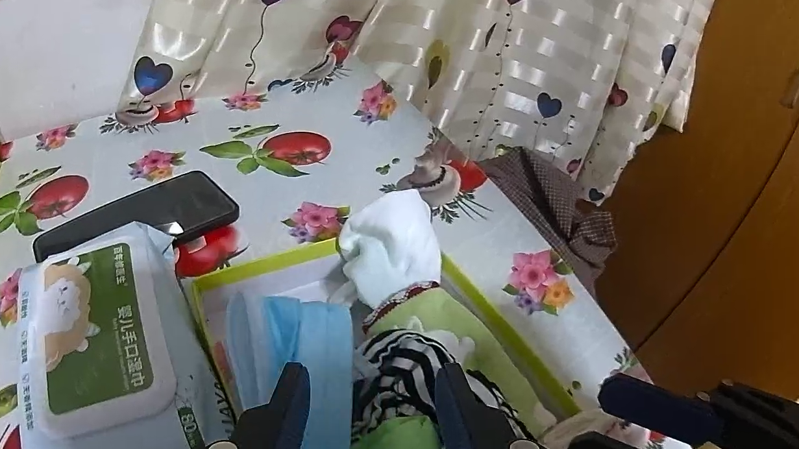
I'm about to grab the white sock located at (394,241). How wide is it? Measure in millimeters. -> 59 millimeters
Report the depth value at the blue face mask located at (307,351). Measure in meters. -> 0.156 meters
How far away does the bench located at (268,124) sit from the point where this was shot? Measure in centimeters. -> 41.6 centimeters
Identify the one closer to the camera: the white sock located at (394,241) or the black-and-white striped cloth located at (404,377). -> the black-and-white striped cloth
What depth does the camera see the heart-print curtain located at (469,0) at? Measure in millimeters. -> 418 millimeters
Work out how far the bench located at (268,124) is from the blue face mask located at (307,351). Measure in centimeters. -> 33.9 centimeters
